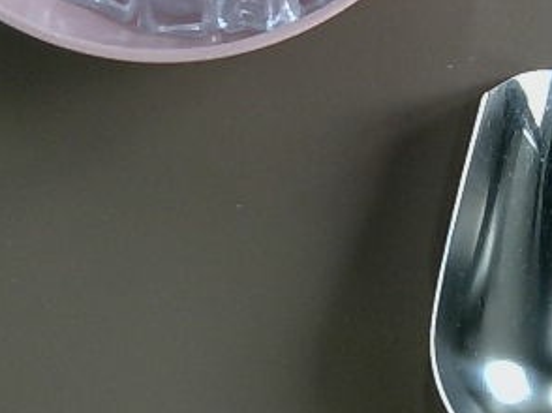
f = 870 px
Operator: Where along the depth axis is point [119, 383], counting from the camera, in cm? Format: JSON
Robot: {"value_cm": 37.2}
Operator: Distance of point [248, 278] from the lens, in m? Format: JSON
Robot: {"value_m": 0.357}
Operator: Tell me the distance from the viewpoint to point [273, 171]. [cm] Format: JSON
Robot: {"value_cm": 35.1}
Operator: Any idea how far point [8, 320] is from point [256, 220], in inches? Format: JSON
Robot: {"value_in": 4.5}
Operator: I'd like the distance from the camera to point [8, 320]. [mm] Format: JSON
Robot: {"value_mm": 378}
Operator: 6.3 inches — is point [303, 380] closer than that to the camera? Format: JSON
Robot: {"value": false}
